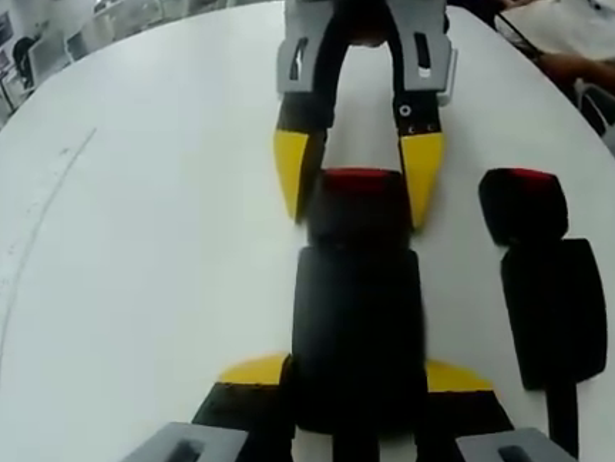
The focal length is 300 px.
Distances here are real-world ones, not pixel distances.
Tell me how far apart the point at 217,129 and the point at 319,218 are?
14.5 cm

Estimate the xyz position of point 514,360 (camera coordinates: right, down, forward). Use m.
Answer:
(0.098, 0.065, 0.112)

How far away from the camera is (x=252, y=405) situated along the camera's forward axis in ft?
0.252

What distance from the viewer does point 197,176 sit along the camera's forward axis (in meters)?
0.204

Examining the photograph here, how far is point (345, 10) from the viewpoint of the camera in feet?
0.466

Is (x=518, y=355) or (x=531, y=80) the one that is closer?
(x=518, y=355)

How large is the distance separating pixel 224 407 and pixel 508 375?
0.410 ft

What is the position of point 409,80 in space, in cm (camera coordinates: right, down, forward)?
(5.0, -7.7, 13.3)

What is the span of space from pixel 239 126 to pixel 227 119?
20 millimetres

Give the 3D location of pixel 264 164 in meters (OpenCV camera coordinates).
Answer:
(-0.031, -0.045, 0.203)

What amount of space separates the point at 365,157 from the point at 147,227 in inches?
6.10

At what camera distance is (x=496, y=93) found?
0.805ft

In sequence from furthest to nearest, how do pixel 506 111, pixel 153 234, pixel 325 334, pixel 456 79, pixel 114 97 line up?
pixel 114 97, pixel 456 79, pixel 506 111, pixel 153 234, pixel 325 334

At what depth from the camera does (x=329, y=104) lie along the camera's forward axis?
161 millimetres

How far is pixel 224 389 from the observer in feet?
0.275

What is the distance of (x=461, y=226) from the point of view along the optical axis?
0.159 meters

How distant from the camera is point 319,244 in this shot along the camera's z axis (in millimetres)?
141

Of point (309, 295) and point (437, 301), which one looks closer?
point (309, 295)

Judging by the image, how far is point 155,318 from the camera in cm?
14.5

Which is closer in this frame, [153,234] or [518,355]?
[518,355]

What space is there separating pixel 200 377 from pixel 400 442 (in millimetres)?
95

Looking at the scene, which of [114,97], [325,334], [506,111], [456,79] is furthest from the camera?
[114,97]

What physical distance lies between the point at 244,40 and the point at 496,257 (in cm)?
41.9
